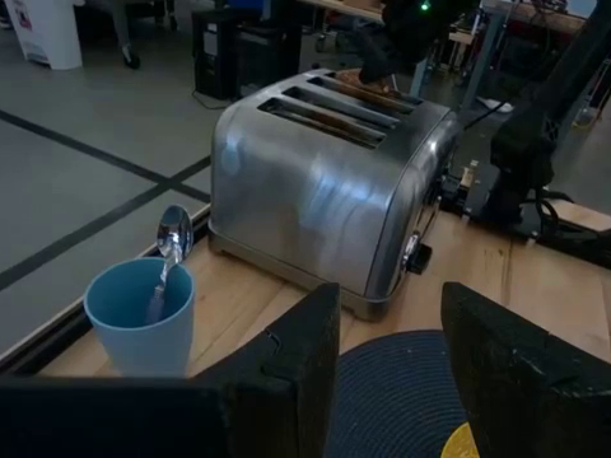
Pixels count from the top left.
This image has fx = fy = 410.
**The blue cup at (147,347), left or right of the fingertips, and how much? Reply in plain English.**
173 mm left to line up with the blue cup at (147,347).

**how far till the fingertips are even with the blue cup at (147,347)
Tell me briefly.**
166 mm more.

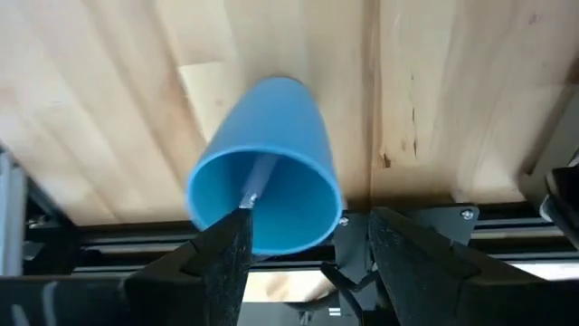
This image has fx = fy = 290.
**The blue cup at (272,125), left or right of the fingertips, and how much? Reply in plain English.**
17 mm left to line up with the blue cup at (272,125).

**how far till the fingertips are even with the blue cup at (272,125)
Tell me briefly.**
33 mm more.

